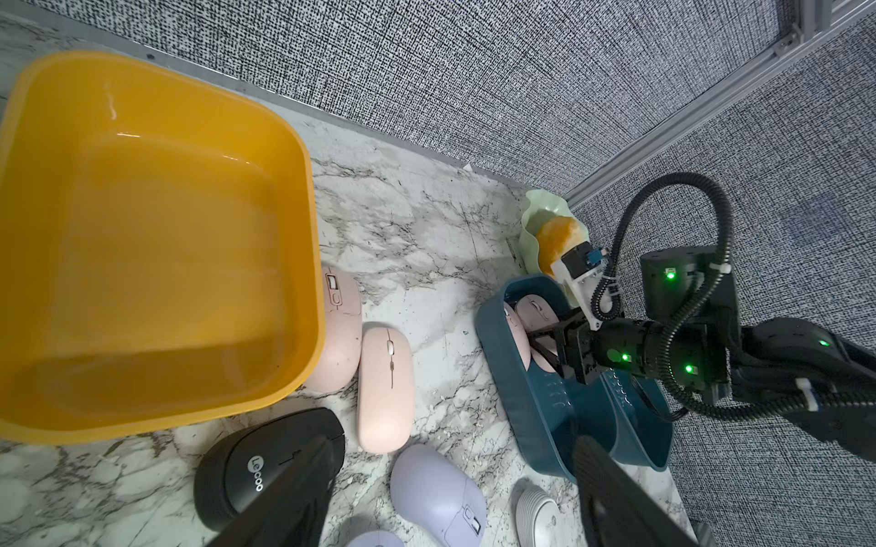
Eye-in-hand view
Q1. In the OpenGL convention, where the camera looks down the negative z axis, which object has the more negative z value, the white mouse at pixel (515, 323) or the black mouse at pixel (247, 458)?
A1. The white mouse.

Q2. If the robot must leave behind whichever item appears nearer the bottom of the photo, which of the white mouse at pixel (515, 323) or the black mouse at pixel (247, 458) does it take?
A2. The white mouse.

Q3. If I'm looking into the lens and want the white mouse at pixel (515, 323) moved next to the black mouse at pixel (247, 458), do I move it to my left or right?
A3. Right.

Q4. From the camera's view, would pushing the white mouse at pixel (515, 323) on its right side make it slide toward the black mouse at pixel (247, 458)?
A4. Yes.

